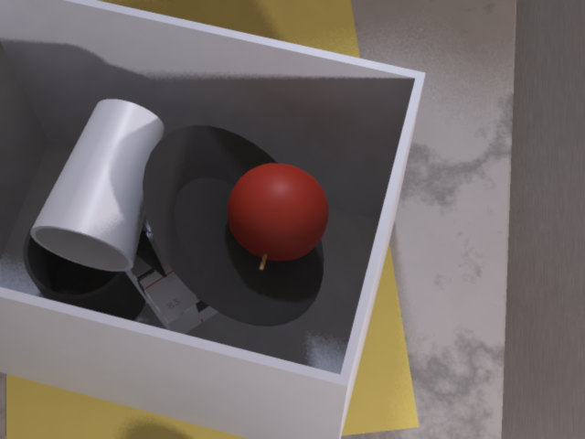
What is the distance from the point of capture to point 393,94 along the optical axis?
0.626 m

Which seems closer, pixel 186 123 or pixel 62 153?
pixel 186 123

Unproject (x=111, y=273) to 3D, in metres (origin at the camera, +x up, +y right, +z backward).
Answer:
(-0.042, -0.142, -0.781)

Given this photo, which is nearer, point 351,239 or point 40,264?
point 40,264

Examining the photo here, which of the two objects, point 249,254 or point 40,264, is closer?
point 249,254

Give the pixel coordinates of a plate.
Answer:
(204, 233)

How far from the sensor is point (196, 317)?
65.8 centimetres

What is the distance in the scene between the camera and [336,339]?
76.2 centimetres

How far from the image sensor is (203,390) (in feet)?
2.064

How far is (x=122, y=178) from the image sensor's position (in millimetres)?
615

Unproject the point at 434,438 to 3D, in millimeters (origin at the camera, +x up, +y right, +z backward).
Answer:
(-161, 105, -735)

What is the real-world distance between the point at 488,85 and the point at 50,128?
1.214 feet

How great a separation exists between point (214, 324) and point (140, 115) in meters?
0.201

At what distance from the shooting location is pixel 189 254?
2.021ft

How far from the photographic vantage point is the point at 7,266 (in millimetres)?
789

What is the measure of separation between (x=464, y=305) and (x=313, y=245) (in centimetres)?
19.8

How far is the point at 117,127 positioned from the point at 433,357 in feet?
0.992

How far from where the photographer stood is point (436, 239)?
79.9 cm
